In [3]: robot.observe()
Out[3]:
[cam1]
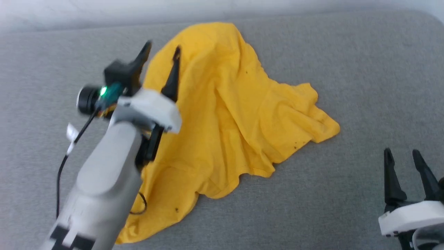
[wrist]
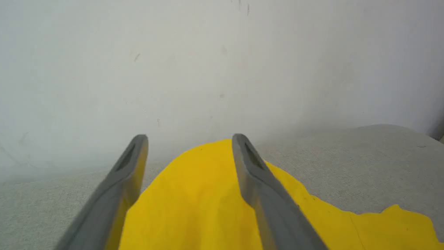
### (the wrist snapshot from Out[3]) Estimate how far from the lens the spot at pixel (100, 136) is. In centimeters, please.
The spot at pixel (100, 136) sits about 37.4 cm away.

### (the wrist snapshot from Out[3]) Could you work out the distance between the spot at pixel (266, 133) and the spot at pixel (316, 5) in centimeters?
The distance is about 27.0 cm.

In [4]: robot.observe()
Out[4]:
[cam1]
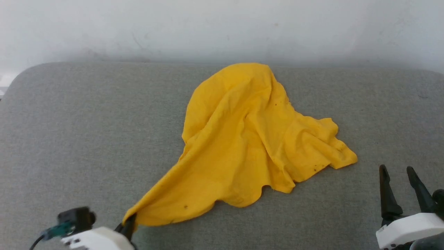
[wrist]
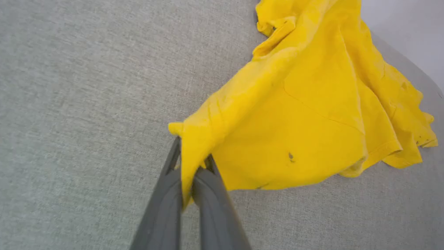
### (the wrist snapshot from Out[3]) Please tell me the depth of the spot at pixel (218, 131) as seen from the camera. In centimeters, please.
It's about 46.1 cm away.

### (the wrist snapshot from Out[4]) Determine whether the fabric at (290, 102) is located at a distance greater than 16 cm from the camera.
Yes

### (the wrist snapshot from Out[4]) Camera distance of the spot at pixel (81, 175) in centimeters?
Around 12.9 cm.

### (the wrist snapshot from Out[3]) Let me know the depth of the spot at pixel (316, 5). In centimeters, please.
It's 36.7 cm away.

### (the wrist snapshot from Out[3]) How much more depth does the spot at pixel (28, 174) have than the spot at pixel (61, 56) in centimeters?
About 9.1 cm.

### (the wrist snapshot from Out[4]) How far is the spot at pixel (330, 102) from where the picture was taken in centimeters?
The depth is 21.4 cm.

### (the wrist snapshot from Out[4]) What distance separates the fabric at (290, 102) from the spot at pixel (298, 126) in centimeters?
About 2.2 cm.

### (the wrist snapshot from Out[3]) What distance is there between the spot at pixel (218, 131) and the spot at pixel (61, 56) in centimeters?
I'd say 30.6 cm.

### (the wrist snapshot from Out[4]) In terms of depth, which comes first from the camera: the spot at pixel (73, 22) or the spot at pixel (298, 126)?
Should be the spot at pixel (73, 22).

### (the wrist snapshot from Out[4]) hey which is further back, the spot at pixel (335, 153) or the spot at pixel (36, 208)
The spot at pixel (335, 153), I'd say.

